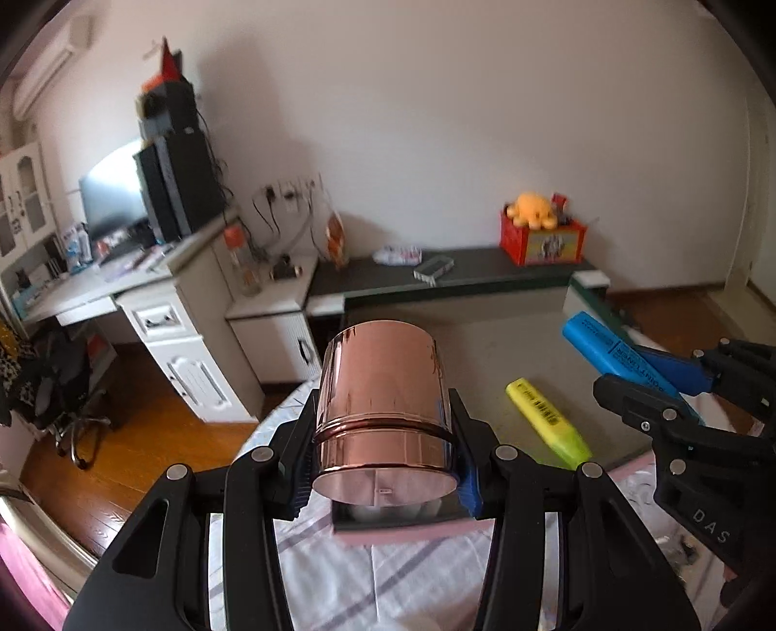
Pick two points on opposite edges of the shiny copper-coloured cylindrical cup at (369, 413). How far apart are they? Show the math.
Physical span ≈ 4.0 cm
Edges: (316, 413), (449, 413)
Span in pixels = 449 - 316 = 133 px
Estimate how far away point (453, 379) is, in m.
0.276
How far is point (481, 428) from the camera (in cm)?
8.5
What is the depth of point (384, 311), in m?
0.320
